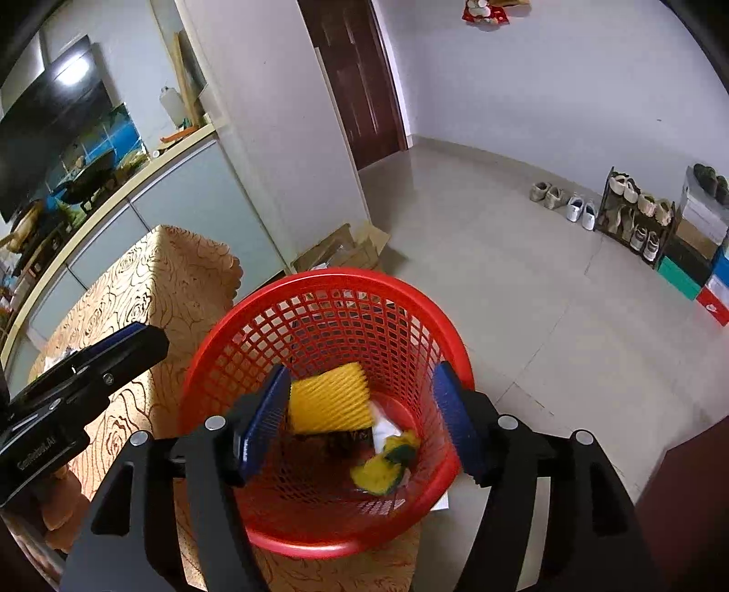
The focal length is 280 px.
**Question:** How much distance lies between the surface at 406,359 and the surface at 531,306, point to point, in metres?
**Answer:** 0.848 metres

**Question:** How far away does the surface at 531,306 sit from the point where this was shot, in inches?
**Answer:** 34.1 inches

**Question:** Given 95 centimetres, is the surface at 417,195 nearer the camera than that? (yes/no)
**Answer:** No

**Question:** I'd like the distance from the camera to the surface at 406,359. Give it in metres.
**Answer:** 0.232 metres

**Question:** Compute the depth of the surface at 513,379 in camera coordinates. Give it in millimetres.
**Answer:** 731 millimetres

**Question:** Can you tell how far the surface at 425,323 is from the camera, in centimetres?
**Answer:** 18.3 centimetres

